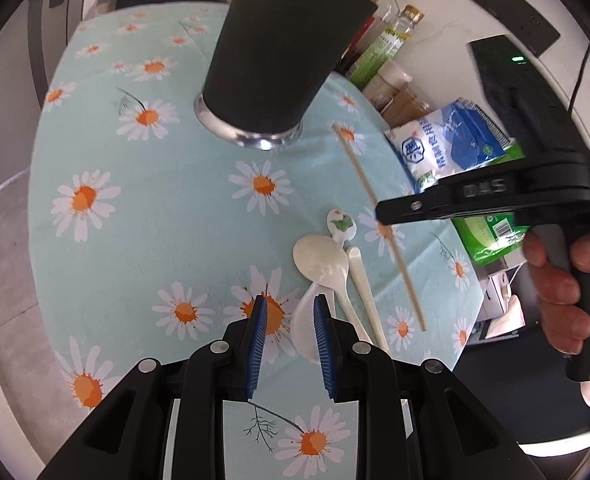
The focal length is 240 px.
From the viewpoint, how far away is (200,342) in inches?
5.15

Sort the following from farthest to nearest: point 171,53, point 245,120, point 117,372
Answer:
1. point 171,53
2. point 245,120
3. point 117,372

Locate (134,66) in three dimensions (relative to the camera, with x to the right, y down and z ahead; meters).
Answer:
(-0.199, -0.218, 0.190)

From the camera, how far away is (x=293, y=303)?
0.168m

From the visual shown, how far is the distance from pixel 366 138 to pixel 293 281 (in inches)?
9.29

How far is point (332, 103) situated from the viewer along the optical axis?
12.01 inches

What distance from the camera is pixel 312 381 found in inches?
5.86

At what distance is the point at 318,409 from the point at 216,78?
10.73 inches

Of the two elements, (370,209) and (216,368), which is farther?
(370,209)

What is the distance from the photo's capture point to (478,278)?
310mm

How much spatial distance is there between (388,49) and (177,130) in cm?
36.2

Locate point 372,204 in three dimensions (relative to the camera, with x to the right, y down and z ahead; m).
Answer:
(0.084, -0.038, 0.247)

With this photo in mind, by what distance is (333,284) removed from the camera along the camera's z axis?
17.3 cm

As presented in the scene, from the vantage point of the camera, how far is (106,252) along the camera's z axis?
123 mm

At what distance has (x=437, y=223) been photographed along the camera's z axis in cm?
29.9

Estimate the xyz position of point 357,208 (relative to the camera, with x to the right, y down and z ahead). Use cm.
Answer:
(6.3, -3.2, 23.5)

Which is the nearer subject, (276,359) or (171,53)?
(276,359)

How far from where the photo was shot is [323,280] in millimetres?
171

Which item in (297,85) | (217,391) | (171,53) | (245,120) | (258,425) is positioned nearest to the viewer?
(217,391)

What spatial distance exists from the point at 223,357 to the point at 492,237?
39.6 cm

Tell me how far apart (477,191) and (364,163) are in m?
0.198

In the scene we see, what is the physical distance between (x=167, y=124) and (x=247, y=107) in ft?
0.255

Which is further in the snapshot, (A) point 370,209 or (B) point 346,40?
(A) point 370,209
